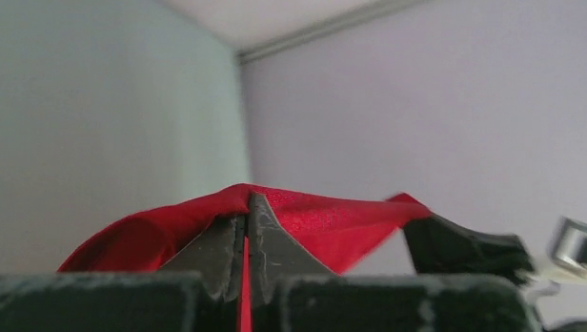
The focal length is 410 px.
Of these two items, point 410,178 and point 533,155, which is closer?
point 533,155

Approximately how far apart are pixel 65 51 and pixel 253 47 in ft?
1.77

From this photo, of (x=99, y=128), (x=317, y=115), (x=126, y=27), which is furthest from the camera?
(x=317, y=115)

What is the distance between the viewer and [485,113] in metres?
0.81

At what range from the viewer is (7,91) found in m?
0.45

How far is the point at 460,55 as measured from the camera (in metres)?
0.83

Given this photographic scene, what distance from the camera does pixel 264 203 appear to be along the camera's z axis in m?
0.13

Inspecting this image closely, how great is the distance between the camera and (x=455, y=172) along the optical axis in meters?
0.82

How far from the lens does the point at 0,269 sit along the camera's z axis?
0.41m

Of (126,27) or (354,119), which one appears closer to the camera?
(126,27)

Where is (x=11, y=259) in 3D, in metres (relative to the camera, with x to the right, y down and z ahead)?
(-0.308, 0.102, 0.420)

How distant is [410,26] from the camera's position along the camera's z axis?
874 mm

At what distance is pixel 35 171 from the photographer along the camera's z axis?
463 mm

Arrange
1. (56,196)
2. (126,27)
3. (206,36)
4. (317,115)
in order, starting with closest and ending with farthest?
1. (56,196)
2. (126,27)
3. (206,36)
4. (317,115)

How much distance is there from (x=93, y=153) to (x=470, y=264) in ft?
1.57

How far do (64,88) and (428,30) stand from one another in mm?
698

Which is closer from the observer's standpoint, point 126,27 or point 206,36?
point 126,27

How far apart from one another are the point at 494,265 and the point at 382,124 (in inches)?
20.25

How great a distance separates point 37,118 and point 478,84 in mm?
757

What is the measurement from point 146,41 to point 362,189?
52.0 cm

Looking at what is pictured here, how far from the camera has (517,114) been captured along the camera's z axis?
0.78 m

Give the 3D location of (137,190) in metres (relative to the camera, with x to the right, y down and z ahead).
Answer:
(-0.240, 0.038, 0.612)

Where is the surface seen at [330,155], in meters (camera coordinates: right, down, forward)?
(0.079, -0.023, 0.921)
